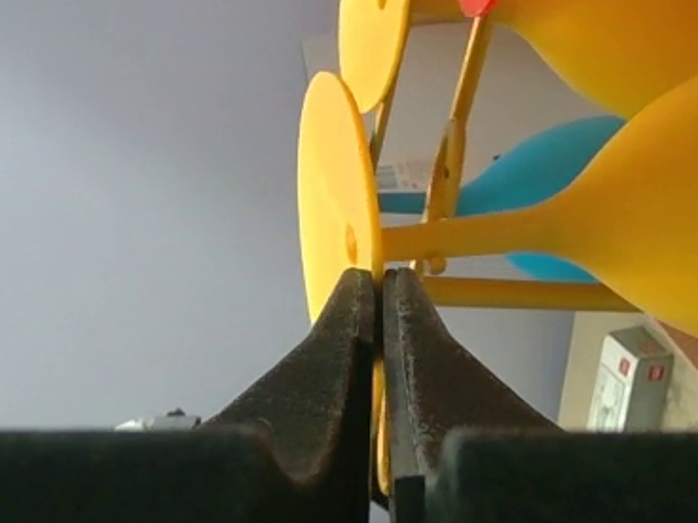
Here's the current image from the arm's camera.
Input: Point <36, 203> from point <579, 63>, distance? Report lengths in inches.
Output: It's about 23.2 inches.
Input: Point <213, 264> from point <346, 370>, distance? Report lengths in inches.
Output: It's about 27.6 inches.
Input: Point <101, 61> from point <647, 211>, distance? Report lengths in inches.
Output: It's about 24.8 inches.
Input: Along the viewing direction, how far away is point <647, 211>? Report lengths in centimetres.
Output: Its depth is about 17.6 centimetres.
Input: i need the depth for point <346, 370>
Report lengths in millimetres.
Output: 97 millimetres.
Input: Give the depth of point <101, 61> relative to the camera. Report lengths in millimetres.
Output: Looks like 716 millimetres.
